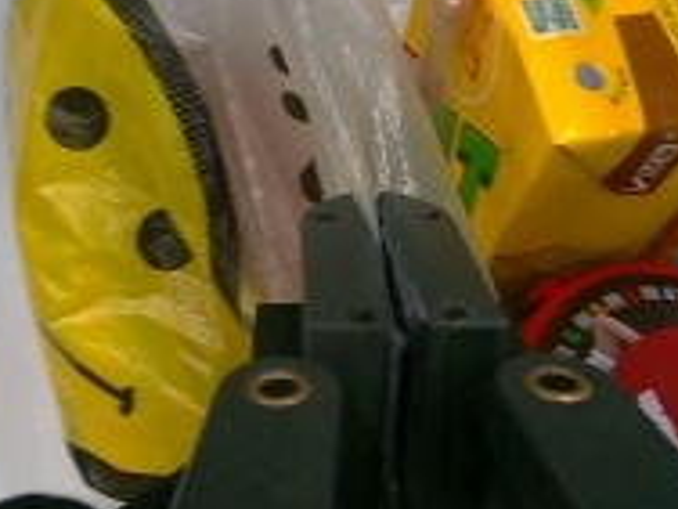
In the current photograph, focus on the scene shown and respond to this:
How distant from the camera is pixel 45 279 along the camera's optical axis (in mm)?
147

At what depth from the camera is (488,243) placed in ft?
0.513

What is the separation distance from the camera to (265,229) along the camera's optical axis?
119 mm

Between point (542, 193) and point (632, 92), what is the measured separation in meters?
0.022

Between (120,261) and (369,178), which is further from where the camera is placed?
(120,261)

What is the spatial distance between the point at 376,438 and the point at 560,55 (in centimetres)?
8.2

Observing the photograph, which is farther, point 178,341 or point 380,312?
point 178,341

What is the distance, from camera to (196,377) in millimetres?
134

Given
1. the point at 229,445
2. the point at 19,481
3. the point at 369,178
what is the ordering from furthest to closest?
the point at 19,481 > the point at 369,178 > the point at 229,445

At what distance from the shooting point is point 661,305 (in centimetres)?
15.1

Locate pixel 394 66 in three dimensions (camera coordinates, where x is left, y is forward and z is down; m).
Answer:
(-0.009, 0.128, -0.031)

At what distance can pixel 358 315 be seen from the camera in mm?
78

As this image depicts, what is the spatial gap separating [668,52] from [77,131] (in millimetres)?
107

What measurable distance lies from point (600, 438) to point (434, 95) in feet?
0.388

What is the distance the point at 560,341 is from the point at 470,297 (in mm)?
72

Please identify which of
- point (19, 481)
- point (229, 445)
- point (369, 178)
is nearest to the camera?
point (229, 445)

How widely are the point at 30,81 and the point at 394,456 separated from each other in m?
0.103

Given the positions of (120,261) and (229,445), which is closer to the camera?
(229,445)

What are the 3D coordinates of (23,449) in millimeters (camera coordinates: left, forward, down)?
(79, 197, 49)

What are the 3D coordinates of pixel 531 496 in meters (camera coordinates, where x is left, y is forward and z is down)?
(-0.015, 0.063, 0.019)

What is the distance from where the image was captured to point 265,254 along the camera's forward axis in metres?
0.120

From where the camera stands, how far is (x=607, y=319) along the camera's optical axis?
0.486 ft

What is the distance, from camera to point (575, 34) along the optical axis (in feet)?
0.444
